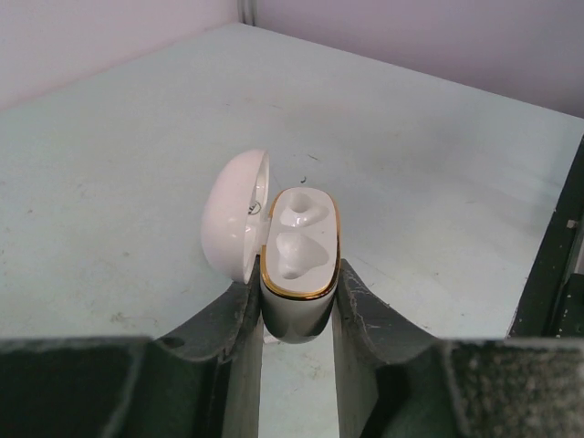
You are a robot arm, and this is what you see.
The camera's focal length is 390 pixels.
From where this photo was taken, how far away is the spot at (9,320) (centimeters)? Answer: I'd estimate 33.0 cm.
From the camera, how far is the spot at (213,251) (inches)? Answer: It's roughly 4.0 in from the lens.
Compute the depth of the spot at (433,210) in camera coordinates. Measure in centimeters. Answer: It's 41.8 cm away.
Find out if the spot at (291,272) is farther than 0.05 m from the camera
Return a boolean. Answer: True
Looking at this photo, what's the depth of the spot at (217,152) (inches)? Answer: Roughly 19.7 in.
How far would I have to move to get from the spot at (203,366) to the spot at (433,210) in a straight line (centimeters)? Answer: Best guess: 40.3 cm.
